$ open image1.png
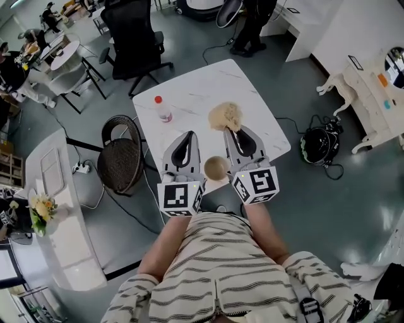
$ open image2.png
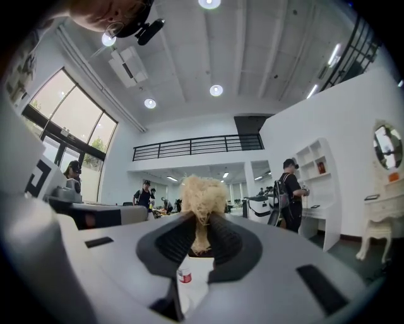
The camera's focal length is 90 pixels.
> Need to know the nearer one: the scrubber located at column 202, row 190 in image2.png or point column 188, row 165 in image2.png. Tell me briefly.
It's the scrubber located at column 202, row 190 in image2.png.
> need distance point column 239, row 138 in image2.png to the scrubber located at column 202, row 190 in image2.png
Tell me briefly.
4.26m or so.
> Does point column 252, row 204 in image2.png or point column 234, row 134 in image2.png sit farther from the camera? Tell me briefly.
Probably point column 234, row 134 in image2.png.
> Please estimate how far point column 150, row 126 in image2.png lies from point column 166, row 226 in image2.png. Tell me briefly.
About 5.65m apart.
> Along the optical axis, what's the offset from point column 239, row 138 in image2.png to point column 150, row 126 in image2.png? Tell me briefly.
0.64m more distance.
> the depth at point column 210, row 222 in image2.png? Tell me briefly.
Point column 210, row 222 in image2.png sits about 0.10m away.
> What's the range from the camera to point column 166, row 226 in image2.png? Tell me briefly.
Approximately 0.07m.
